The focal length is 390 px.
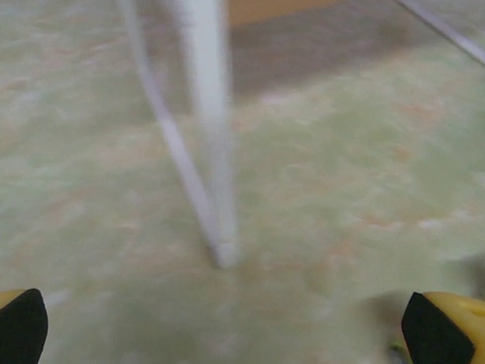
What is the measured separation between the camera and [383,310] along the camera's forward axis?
21.8 cm

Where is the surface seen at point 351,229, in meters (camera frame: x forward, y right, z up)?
(0.247, 0.067, -0.029)

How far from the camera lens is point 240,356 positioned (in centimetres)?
20.2

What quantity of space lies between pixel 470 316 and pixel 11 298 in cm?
9.4

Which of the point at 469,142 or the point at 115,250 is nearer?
the point at 115,250

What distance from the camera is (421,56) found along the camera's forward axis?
35.4 cm

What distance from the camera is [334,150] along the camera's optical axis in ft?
0.937

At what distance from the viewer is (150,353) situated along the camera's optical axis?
7.95 inches

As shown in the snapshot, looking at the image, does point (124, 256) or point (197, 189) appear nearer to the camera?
point (124, 256)

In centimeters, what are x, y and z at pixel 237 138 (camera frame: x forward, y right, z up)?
(29.2, -0.4, 3.3)

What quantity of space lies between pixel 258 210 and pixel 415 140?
13.3 cm

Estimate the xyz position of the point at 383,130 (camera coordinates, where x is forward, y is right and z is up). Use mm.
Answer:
(298, 106, 39)

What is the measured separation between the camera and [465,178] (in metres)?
0.272

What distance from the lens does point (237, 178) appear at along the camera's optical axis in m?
0.270

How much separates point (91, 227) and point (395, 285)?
186 mm

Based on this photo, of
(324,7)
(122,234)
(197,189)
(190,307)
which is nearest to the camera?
(190,307)

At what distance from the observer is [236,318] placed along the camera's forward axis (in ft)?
0.700

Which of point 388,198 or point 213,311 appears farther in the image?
point 388,198

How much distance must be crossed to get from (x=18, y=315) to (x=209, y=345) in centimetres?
13.9

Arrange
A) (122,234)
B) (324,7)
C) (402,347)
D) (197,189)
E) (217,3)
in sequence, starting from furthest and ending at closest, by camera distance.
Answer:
(324,7)
(197,189)
(122,234)
(402,347)
(217,3)

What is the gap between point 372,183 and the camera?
0.268 m

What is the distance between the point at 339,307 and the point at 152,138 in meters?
0.174

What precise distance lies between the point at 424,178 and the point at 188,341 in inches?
7.39
